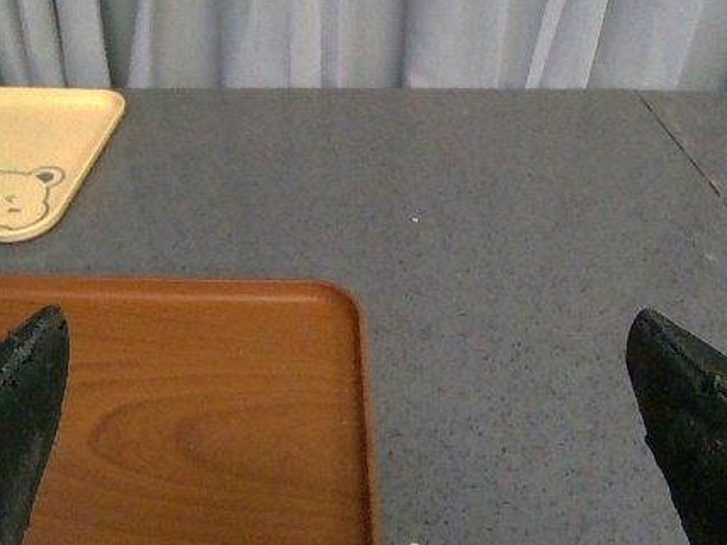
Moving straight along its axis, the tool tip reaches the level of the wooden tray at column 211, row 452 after 15.3 cm.
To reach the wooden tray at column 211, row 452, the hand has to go left.
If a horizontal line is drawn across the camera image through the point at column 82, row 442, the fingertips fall above it.
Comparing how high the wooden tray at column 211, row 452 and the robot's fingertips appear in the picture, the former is lower.
